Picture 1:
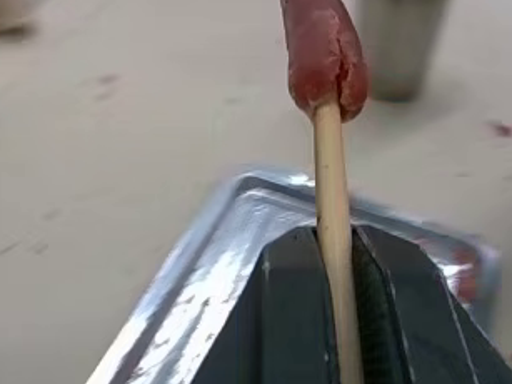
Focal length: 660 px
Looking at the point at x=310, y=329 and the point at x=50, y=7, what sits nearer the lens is the point at x=310, y=329.
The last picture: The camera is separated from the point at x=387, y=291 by 74 millimetres.
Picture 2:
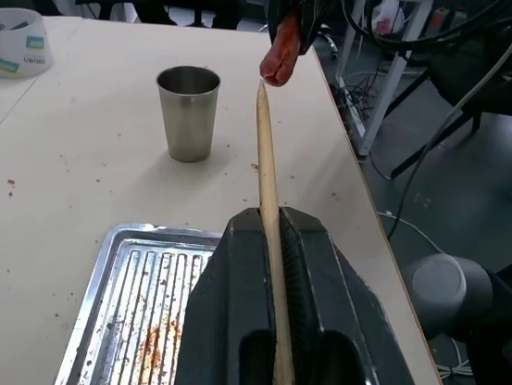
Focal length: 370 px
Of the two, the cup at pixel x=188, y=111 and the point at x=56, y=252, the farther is the cup at pixel x=188, y=111.
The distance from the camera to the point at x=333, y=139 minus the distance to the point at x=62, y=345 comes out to 213 millimetres.
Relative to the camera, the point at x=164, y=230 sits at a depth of 296 millimetres.
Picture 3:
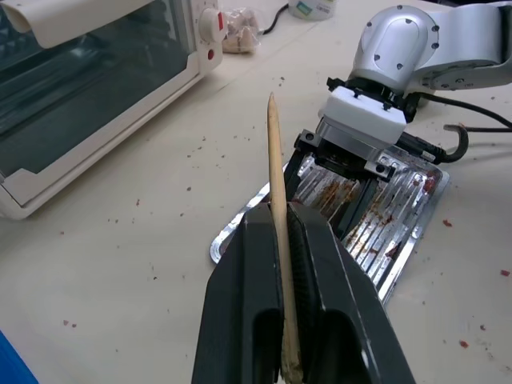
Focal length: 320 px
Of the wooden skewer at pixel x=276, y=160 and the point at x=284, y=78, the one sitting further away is the point at x=284, y=78.
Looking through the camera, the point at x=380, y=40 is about 241 millimetres away.
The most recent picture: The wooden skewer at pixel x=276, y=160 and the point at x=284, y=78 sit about 366 millimetres from each other.
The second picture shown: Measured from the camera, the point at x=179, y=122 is 351 millimetres away.
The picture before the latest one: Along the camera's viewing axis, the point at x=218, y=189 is 355 millimetres out.
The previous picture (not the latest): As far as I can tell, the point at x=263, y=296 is 62 millimetres from the camera.
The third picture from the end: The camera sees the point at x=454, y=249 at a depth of 302 millimetres.
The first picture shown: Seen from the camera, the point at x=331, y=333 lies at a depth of 69 millimetres.
